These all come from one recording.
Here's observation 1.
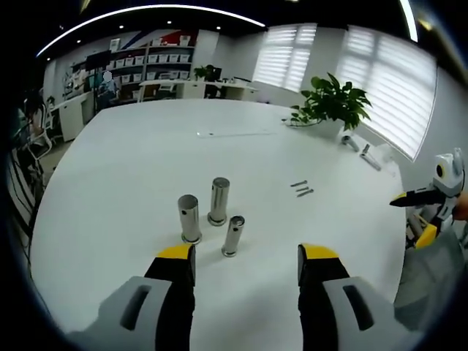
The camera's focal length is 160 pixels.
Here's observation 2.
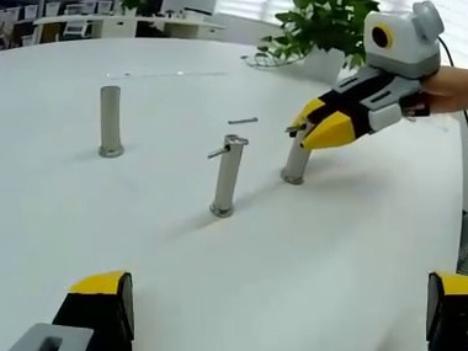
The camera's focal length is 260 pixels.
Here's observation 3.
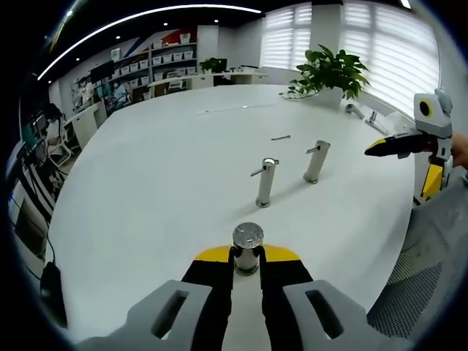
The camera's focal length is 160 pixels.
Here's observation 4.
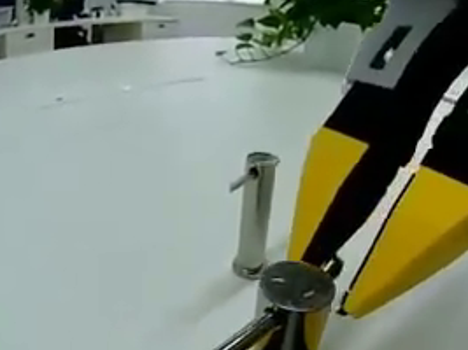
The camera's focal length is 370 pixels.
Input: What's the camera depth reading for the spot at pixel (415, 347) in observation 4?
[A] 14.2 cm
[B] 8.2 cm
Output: A
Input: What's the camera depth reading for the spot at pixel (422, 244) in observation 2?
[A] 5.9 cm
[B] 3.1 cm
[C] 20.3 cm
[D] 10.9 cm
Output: C
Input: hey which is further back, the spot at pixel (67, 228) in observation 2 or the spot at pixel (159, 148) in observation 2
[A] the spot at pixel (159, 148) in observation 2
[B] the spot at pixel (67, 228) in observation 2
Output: A
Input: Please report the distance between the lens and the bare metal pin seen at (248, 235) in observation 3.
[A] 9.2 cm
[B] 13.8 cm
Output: A
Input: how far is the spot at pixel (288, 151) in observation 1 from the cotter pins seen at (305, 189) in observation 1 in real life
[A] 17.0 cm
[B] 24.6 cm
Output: A
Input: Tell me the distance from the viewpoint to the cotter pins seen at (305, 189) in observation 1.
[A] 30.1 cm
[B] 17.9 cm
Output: A
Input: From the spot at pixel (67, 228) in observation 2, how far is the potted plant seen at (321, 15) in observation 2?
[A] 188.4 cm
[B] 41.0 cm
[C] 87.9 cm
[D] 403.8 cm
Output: C
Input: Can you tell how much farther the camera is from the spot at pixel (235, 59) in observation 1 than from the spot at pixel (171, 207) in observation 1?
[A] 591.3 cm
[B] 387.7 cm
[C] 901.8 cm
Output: B
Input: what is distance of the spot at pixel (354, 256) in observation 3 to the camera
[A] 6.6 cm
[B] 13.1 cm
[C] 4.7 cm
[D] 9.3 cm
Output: B
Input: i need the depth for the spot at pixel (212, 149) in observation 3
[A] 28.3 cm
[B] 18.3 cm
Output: A
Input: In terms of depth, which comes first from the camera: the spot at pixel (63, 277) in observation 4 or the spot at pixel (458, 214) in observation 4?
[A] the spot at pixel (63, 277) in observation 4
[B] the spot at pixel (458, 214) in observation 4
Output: B
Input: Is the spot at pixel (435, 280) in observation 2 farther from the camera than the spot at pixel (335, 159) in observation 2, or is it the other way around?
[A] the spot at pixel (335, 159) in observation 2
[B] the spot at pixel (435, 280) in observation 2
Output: A
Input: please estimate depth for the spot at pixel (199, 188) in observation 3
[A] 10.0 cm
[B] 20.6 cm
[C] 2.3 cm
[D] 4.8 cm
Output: B
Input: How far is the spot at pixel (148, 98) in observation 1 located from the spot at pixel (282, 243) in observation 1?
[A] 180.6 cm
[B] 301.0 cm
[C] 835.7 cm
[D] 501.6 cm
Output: D
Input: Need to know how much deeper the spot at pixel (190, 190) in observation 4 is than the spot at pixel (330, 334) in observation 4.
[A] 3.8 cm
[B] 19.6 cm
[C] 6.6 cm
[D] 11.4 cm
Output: D
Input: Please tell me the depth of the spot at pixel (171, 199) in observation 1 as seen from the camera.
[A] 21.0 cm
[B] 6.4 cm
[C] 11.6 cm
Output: A
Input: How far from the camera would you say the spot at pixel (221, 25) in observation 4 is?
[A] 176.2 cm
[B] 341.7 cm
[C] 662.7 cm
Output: B
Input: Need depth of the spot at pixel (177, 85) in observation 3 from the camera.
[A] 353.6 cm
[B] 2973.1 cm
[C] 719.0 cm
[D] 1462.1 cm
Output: A
